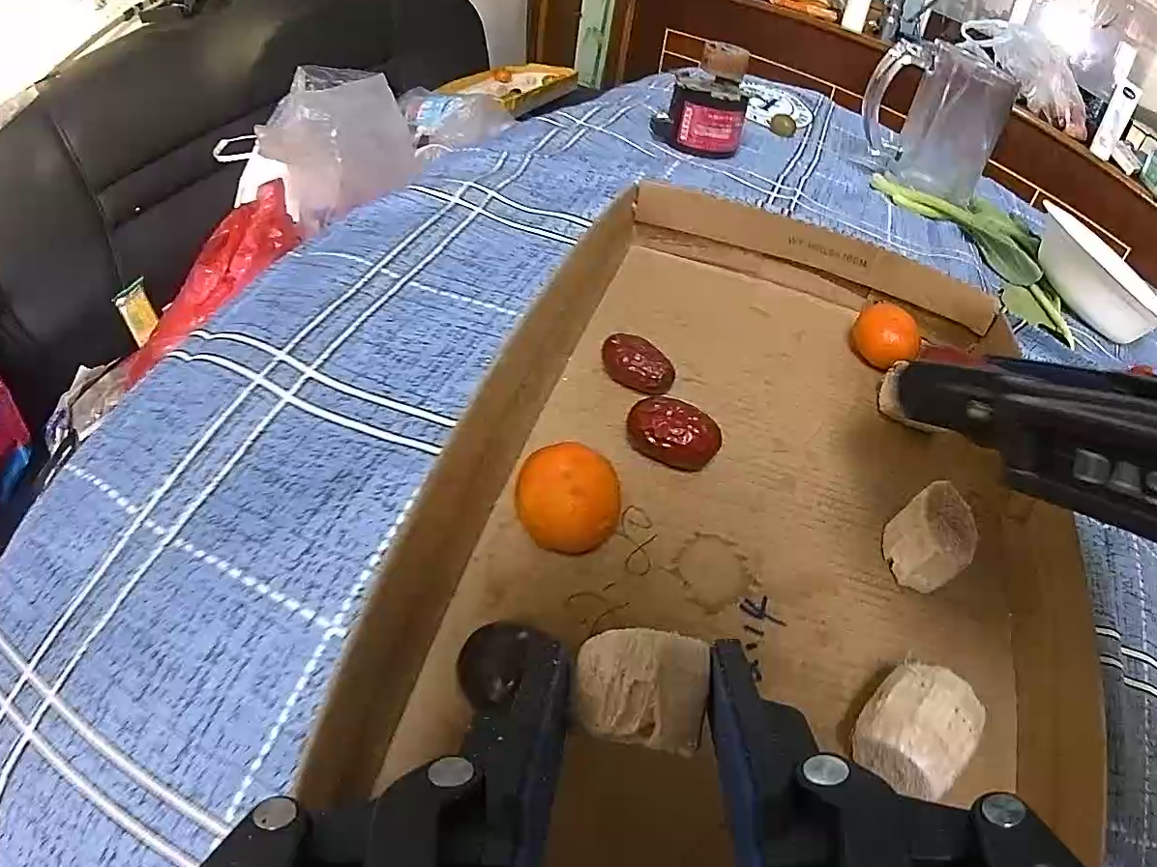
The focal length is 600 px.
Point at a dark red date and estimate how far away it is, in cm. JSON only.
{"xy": [666, 428], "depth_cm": 19.5}
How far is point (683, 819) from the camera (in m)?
0.138
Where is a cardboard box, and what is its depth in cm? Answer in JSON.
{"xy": [751, 297], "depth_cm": 27.8}
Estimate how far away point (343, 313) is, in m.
0.226
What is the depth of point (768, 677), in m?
0.165
